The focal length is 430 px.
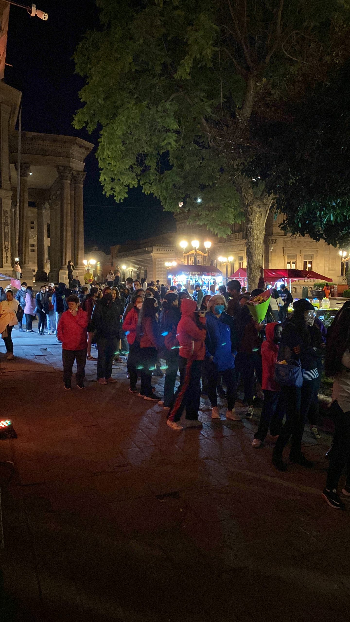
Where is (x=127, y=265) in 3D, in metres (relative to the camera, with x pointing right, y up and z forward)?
(-6.90, 6.54, 61.56)

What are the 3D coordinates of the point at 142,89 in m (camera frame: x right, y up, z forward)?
(-1.02, 7.02, 13.48)

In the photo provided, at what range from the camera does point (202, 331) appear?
19.0 ft

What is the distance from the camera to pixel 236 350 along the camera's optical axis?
6613 millimetres

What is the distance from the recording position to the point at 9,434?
5340mm

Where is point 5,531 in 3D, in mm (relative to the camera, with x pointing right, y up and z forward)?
(-1330, -1724, 3340)

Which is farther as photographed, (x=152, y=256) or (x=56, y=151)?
(x=152, y=256)

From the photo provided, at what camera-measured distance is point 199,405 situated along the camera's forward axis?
702cm

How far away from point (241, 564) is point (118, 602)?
2.90 ft

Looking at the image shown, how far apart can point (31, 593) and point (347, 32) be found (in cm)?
798

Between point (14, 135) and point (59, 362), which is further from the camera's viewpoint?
point (14, 135)

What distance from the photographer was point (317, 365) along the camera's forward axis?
5.01 m

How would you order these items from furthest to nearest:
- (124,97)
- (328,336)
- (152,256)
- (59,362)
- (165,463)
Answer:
(152,256) → (124,97) → (59,362) → (165,463) → (328,336)

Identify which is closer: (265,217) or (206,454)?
(206,454)

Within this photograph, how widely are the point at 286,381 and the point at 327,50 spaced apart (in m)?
6.35

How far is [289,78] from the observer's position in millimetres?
7230

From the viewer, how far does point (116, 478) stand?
14.1ft

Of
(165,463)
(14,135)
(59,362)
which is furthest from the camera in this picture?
(14,135)

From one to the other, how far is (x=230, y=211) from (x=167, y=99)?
4.71 meters

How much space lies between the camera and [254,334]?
21.4ft

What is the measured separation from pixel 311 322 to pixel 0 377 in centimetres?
650

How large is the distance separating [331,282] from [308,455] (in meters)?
34.6

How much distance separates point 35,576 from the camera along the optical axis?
2807mm
